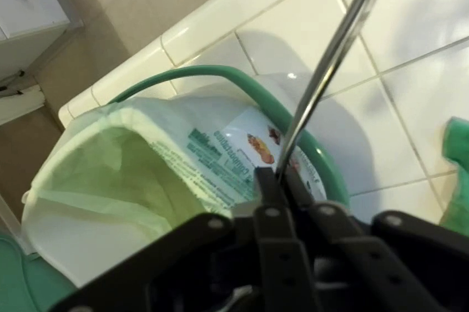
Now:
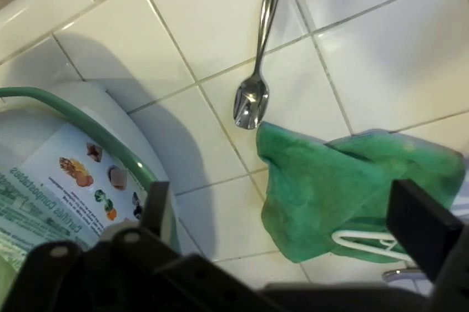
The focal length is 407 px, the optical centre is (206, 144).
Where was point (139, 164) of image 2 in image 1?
[318, 150]
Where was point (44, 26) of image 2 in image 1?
[228, 25]
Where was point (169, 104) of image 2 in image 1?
[344, 98]
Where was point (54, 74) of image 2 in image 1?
hidden
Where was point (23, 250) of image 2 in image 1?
[225, 204]
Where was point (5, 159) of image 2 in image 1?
[209, 124]
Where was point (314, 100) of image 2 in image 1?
out of view
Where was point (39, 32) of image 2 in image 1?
[222, 30]
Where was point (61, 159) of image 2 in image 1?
[248, 135]
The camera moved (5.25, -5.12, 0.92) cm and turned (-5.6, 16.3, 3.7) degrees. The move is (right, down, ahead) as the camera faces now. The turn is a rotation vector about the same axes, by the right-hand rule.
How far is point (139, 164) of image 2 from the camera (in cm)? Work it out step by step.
In image 1: (318, 150)
Lens distortion: small
Corrected for the turn = (318, 150) rotated by (5.6, -16.3, -3.7) degrees = (199, 107)
Disparity in x = 199 - 139 = 60 px
Pixels from centre = 199 - 206 = -7 px
Depth = (focal length * move right - pixels from centre * move ahead) / disparity = (407 * 5.25 - (-7) * 0.92) / 60 = (2136.75 - (-6.44)) / 60 = 2143.19 / 60 = 35.7 cm
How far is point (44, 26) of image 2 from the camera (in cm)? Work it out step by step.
In image 1: (228, 25)
Lens distortion: small
Corrected for the turn = (228, 25) rotated by (5.6, -16.3, -3.7) degrees = (99, -21)
Disparity in x = 99 - 44 = 55 px
Pixels from centre = 99 - 206 = -107 px
Depth = (focal length * move right - pixels from centre * move ahead) / disparity = (407 * 5.25 - (-107) * 0.92) / 55 = (2136.75 - (-98.44)) / 55 = 2235.19 / 55 = 40.6 cm
